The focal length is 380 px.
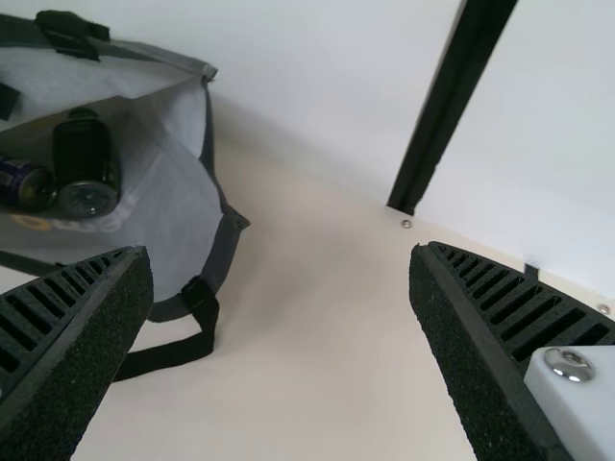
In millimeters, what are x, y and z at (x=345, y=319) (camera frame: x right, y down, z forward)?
(41, 99, 416)

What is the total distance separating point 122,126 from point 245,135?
0.17 m

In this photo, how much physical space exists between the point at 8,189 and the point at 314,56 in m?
0.37

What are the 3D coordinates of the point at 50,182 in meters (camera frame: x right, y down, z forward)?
(-0.303, -0.055, 0.439)

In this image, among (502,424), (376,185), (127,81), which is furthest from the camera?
(376,185)

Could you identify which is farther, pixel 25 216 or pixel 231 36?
pixel 231 36

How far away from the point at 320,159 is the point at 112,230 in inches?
11.03

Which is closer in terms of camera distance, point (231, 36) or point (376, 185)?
point (231, 36)

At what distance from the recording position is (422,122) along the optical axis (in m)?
0.42

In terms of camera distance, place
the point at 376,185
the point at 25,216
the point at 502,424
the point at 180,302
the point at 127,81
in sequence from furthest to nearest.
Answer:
the point at 376,185 → the point at 25,216 → the point at 180,302 → the point at 127,81 → the point at 502,424

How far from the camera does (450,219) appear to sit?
499 millimetres

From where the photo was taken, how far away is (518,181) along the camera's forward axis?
1.374 ft

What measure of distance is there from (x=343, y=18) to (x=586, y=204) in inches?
12.77

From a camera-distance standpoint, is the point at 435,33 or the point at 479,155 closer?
the point at 435,33

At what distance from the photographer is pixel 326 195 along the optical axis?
530 millimetres

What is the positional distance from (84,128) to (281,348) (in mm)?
368

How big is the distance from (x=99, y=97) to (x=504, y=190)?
416 millimetres

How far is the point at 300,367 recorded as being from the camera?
37.8 centimetres

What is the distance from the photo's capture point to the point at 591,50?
310mm

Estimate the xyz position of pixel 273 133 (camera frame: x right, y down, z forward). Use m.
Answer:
(-0.049, -0.136, 0.531)

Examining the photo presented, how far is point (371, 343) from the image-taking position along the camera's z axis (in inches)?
15.81

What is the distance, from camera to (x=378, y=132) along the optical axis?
0.46m

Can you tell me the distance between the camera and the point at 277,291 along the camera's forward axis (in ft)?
1.41
